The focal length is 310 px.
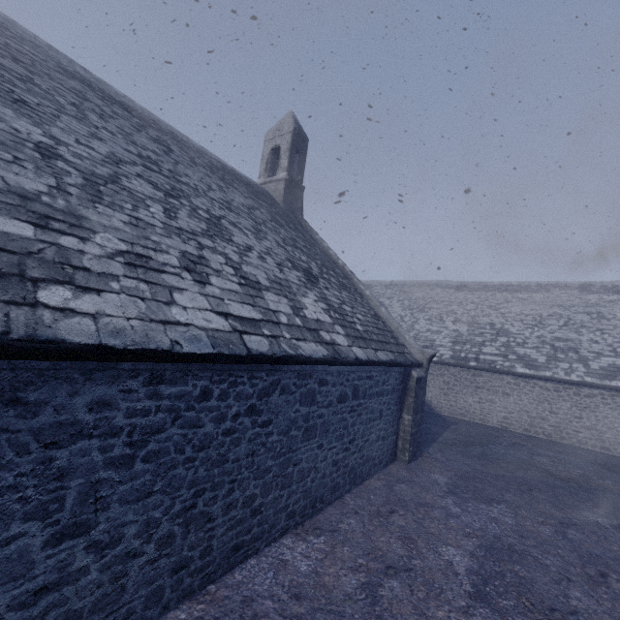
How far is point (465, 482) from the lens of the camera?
26.4 feet

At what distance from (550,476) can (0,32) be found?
56.9 ft

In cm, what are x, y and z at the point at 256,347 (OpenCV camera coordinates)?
(-70, 49, 405)

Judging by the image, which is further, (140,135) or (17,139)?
(140,135)

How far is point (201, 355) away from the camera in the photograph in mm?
3334

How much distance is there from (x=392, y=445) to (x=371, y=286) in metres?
19.9

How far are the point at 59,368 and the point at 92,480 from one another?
1054 millimetres

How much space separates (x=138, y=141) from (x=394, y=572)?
9.00 meters

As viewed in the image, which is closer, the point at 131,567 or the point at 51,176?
the point at 131,567

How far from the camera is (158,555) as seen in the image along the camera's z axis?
3248 millimetres

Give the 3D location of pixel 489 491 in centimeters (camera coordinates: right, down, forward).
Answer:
(447, 452, 771)

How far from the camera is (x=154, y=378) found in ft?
10.2

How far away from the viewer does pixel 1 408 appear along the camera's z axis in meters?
2.22

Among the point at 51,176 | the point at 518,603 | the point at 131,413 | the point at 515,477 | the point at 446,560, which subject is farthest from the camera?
the point at 515,477

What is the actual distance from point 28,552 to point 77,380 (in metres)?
1.32

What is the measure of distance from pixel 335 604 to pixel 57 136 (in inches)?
286

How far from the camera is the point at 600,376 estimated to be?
550 inches

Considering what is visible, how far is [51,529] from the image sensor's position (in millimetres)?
2500

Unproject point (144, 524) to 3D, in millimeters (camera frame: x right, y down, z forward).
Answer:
(-1659, 2155, 3113)

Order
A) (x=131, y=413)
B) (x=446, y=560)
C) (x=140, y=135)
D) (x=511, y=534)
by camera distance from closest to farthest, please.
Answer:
(x=131, y=413)
(x=446, y=560)
(x=511, y=534)
(x=140, y=135)

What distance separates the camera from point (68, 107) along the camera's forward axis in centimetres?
540

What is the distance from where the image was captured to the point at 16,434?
2.30 metres

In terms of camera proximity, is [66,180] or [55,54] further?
[55,54]
